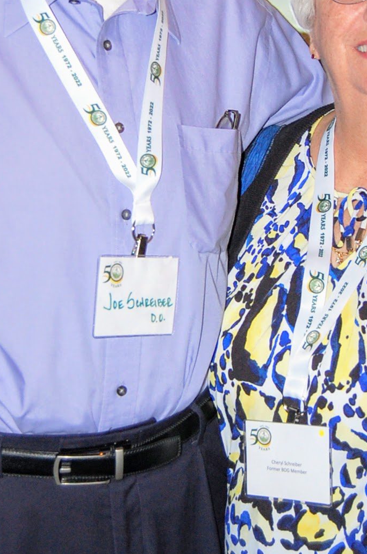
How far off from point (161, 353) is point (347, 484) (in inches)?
12.7

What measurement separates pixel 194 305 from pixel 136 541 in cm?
35

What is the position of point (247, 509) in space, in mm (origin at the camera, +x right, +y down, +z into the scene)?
(97, 347, 1544)

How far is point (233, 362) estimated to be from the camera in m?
1.56

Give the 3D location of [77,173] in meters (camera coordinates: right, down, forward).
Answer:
(-0.15, -0.15, 1.43)

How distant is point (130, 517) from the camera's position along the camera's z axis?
1489mm

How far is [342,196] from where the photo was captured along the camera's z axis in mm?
1601

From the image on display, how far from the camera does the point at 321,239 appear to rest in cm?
157

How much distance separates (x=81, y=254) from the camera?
56.7 inches

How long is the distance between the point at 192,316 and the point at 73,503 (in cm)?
32

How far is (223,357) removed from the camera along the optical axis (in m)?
1.58

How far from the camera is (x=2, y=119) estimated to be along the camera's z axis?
56.1 inches

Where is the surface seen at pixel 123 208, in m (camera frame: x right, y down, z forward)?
(-0.09, -0.10, 1.46)

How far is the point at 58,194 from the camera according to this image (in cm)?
143

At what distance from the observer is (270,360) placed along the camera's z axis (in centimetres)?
152

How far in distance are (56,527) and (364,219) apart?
64cm

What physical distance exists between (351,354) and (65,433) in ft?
1.39

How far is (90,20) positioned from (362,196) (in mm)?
503
